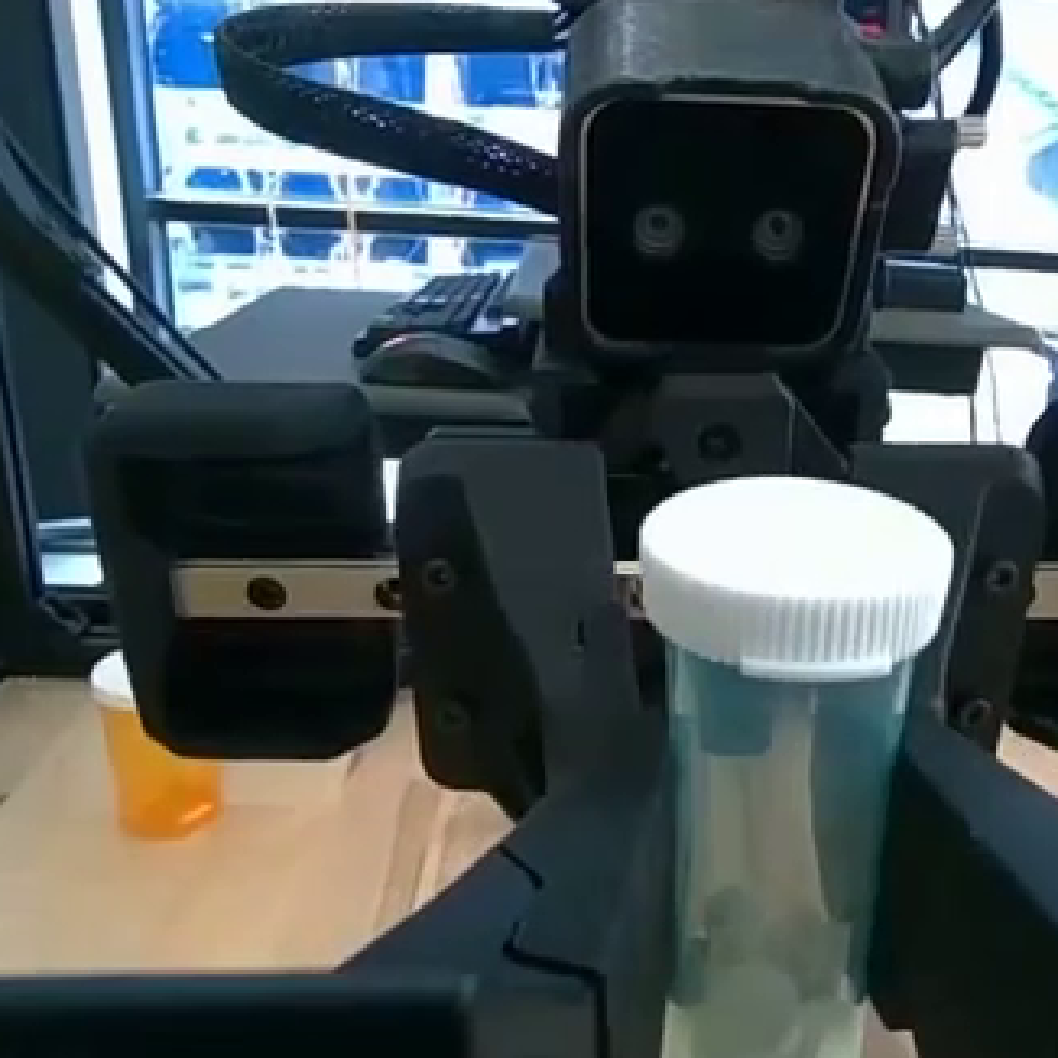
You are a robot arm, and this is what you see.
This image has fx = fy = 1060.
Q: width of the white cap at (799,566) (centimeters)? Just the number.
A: 2.6
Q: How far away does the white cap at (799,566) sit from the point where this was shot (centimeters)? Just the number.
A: 8.9
